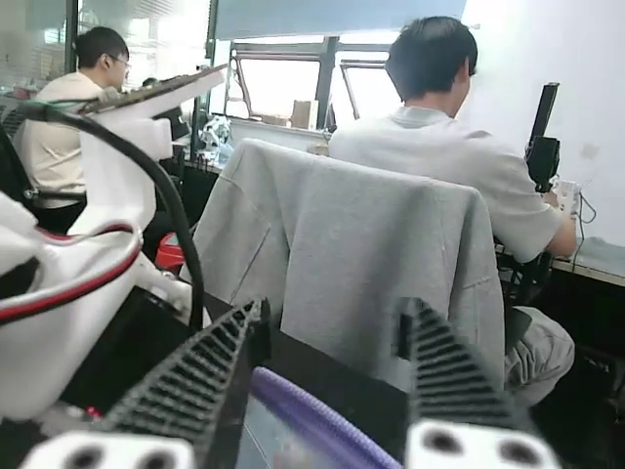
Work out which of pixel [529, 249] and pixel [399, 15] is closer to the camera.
pixel [529, 249]

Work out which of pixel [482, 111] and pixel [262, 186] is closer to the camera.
pixel [262, 186]

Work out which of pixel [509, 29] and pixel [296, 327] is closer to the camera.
pixel [296, 327]

